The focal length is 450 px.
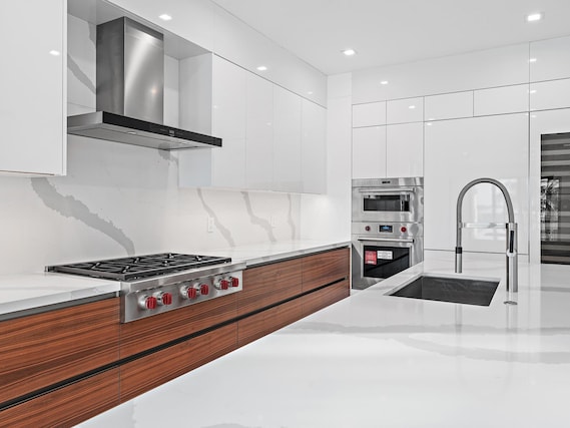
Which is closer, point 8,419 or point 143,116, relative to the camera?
point 8,419

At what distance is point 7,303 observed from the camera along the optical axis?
151cm

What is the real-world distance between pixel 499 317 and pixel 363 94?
340 cm

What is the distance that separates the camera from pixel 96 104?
2534 mm

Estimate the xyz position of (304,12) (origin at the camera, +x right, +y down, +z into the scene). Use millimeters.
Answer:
(133, -1403, 3121)

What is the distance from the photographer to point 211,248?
11.1 feet

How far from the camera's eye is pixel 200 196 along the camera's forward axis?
330cm

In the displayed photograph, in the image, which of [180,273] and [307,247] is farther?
[307,247]

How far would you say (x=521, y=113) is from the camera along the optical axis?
3659 mm

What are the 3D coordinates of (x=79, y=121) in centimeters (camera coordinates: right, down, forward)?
(-96, -43, 213)

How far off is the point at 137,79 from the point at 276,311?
5.61ft

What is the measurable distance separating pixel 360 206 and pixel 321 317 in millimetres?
3171

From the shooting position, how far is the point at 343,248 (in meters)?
4.17

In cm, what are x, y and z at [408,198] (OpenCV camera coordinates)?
(114, -14, 413)

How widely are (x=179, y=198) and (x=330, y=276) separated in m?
1.52

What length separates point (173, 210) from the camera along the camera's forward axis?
306 cm

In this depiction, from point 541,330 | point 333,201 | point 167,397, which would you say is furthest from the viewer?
point 333,201

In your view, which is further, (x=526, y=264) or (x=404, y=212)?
(x=404, y=212)

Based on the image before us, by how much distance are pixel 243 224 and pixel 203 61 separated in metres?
1.35

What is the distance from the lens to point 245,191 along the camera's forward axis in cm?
376

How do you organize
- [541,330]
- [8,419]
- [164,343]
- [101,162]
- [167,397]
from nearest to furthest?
[167,397], [541,330], [8,419], [164,343], [101,162]

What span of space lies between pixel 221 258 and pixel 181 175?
0.75 m

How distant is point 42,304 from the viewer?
1.63 meters
